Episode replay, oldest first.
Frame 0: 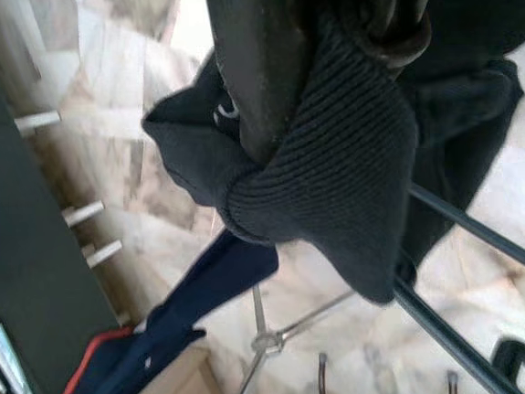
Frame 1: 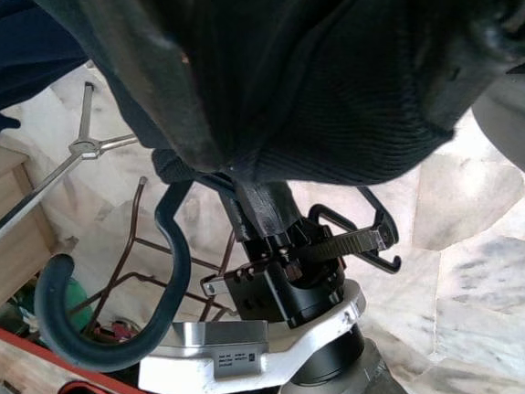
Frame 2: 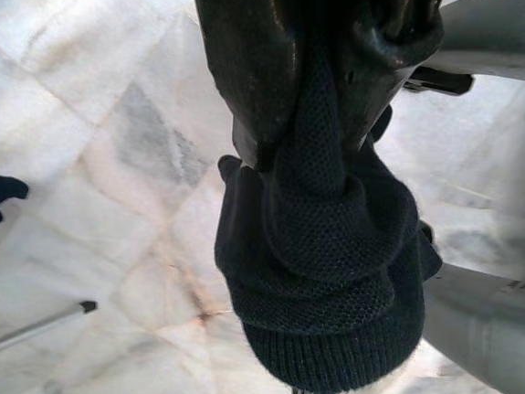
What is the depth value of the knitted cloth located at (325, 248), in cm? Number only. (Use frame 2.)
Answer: 6
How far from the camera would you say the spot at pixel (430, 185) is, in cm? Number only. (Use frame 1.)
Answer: 99
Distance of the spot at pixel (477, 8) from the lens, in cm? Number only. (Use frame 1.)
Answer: 8
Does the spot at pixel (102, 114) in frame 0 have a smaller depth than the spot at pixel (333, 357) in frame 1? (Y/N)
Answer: N
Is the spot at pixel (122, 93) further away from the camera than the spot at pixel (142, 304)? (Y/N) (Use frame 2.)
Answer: N
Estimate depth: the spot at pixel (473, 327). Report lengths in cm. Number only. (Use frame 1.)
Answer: 123
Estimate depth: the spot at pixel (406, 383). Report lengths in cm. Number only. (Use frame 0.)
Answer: 111
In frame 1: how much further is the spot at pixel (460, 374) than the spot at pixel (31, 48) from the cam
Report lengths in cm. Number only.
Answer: 88
